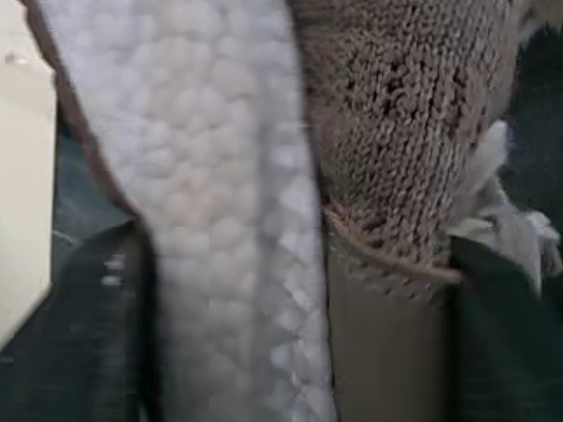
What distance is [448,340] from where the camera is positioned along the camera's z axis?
7.3 cm

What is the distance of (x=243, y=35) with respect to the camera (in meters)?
0.078

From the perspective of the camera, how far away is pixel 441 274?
0.072 meters

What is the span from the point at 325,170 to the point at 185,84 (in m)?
0.019

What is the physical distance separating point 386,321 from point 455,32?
33mm

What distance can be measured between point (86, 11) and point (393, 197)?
0.139ft

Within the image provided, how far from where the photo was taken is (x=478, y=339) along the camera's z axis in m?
0.067

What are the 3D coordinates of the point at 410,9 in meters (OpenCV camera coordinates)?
(0.014, -0.022, 0.078)

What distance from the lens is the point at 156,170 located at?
0.081m

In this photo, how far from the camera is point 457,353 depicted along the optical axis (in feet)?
0.232

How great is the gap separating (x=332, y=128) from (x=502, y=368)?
31 millimetres

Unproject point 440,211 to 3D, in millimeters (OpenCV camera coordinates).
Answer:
(18, 0, 80)

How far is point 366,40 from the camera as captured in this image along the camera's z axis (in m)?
0.078

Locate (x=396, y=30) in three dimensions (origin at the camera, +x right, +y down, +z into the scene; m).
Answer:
(0.013, -0.020, 0.078)

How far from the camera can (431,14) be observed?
0.078 meters

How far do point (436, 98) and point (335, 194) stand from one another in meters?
0.015

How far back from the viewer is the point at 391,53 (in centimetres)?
7.8

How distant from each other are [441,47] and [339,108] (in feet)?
0.043
